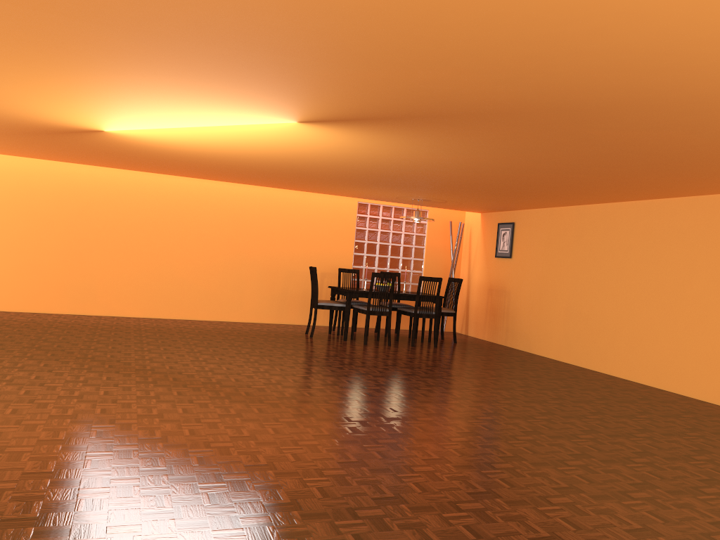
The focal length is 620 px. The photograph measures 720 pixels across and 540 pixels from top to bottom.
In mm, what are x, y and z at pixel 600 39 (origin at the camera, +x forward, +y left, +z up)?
(2081, -801, 769)

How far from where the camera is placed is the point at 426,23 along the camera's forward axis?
2069 millimetres

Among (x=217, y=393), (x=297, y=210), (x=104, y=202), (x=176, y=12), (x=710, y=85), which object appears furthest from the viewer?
(x=297, y=210)

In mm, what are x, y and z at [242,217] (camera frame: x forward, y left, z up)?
(7943, 1491, 667)

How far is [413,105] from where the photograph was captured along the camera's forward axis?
3.15 meters

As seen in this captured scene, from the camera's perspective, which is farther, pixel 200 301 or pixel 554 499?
pixel 200 301

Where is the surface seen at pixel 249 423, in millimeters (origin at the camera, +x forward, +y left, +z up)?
(3310, 588, -815)

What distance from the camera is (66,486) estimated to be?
7.47 feet

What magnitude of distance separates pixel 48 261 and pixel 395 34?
6273 mm

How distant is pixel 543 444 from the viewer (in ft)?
11.1

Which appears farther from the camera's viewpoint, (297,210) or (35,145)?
(297,210)

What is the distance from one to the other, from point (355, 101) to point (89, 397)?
224cm

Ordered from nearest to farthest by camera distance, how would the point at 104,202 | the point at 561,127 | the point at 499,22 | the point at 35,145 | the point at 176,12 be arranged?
the point at 499,22 → the point at 176,12 → the point at 561,127 → the point at 35,145 → the point at 104,202

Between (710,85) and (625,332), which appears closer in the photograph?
(710,85)

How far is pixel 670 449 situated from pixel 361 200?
18.4ft

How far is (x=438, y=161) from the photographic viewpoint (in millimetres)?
4728

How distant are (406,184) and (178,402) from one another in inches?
135

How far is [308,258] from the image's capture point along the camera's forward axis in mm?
8267

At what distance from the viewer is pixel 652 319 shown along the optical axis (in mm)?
5706

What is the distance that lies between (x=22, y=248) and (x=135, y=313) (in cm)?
143

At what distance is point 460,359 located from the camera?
6328 mm

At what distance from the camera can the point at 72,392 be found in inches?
143

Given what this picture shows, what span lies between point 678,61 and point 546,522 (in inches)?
68.5
